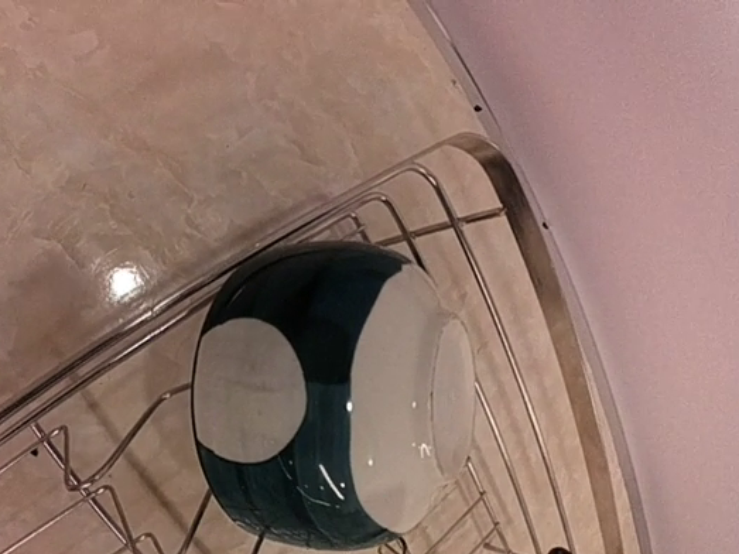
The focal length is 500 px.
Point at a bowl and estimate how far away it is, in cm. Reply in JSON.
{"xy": [335, 370], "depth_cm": 12.7}
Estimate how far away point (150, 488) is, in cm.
22.6
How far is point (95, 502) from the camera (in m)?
0.215
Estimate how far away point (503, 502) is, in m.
0.333
